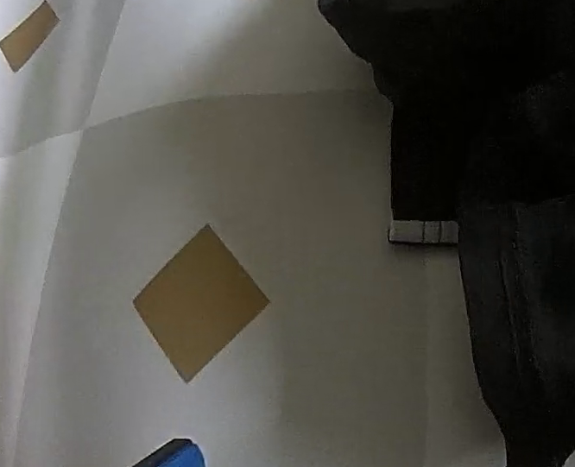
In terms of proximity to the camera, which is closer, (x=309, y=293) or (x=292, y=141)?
(x=309, y=293)

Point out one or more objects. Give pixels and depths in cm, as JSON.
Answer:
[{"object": "white-trimmed hem", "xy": [422, 230], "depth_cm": 21.7}, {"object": "checked tablecloth", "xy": [77, 148], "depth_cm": 29.8}]

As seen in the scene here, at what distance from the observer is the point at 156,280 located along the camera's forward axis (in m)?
0.246

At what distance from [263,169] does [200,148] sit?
0.107 ft

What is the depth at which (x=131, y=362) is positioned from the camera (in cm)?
23.4

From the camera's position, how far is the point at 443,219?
215 millimetres

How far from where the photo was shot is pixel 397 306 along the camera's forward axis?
0.214 m

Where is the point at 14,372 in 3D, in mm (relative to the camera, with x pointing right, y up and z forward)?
(-120, -56, 258)

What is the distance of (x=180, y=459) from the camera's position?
0.124 meters

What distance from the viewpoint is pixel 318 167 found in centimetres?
24.7

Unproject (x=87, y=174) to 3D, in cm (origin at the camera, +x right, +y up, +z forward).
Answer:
(-9.2, 2.8, 28.6)

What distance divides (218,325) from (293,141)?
0.079m

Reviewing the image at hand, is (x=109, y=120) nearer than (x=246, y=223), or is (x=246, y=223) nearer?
(x=246, y=223)

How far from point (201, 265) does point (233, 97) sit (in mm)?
78

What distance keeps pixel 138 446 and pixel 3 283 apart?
116 mm

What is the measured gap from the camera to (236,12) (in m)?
0.301

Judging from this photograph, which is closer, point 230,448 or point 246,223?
point 230,448

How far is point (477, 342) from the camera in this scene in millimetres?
167
